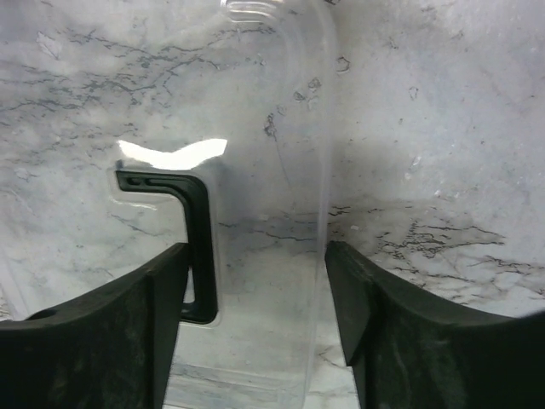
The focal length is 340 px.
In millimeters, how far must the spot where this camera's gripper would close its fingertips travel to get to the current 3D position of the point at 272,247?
15

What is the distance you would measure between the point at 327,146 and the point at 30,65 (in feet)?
0.436

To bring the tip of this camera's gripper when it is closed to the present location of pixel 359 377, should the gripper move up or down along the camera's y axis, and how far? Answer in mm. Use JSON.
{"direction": "down", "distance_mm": 34}

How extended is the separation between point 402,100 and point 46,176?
0.170 meters

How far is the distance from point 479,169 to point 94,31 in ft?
0.533

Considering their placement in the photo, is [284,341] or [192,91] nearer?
[192,91]

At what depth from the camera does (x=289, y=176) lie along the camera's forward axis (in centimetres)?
14.6

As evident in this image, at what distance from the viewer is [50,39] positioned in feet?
0.450

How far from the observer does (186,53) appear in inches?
5.14

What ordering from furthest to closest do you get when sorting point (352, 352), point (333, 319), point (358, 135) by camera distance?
point (333, 319), point (358, 135), point (352, 352)

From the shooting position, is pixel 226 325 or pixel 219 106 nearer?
pixel 219 106

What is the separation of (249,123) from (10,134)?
0.391 ft

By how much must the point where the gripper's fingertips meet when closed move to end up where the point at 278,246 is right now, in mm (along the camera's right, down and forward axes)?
(9, 1, 13)

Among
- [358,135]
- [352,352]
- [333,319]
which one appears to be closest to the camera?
[352,352]

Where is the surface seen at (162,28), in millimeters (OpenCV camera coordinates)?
(-43, -68, 128)

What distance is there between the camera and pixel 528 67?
0.114 meters

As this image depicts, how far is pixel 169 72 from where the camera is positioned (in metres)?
0.135

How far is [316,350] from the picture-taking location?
0.617ft

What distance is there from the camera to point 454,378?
5.6cm

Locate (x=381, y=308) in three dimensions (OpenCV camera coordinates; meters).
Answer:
(0.026, 0.025, 0.082)

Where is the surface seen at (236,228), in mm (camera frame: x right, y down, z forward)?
(-18, 11, 162)

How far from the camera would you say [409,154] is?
0.133 m

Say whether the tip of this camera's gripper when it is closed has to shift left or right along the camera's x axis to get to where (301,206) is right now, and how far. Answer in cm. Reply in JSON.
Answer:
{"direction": "right", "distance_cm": 1.9}

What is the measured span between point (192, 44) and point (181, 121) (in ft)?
0.101

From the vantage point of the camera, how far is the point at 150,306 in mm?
99

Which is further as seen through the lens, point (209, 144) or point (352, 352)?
point (209, 144)

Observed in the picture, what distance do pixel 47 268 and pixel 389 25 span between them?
21.6 cm
